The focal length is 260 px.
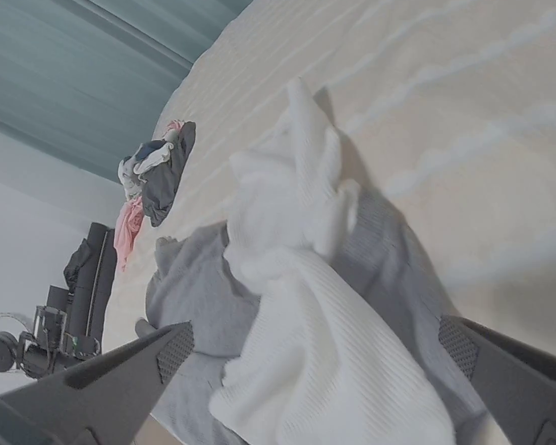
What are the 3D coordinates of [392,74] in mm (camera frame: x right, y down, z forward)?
(105, -137, 205)

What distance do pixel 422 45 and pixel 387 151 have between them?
4.35 inches

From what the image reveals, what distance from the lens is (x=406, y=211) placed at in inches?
6.96

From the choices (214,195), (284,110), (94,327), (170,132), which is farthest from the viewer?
(94,327)

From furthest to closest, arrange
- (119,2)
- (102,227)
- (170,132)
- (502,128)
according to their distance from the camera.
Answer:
(102,227) → (119,2) → (170,132) → (502,128)

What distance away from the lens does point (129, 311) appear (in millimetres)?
681

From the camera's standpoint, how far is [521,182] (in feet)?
0.366

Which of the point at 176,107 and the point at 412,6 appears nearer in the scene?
the point at 412,6

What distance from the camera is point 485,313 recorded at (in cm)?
11.8

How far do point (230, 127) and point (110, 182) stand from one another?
2.464 metres

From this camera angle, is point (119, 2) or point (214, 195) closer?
point (214, 195)

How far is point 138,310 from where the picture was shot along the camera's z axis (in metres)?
0.616

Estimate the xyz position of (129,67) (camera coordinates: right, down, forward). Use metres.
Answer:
(-0.990, -0.964, 1.416)

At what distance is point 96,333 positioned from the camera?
184.3 cm

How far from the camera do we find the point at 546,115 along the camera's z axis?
0.334 ft

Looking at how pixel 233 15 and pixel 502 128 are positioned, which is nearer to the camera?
pixel 502 128

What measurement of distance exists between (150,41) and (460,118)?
5.742 ft

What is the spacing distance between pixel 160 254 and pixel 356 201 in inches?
15.84

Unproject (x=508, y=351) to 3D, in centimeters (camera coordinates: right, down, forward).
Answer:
(6.0, 3.7, 5.0)

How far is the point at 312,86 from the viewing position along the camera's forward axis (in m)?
0.308

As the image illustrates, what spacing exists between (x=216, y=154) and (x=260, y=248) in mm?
301

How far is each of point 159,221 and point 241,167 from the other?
1.426 feet

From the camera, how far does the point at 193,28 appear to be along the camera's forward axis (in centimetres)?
122.6
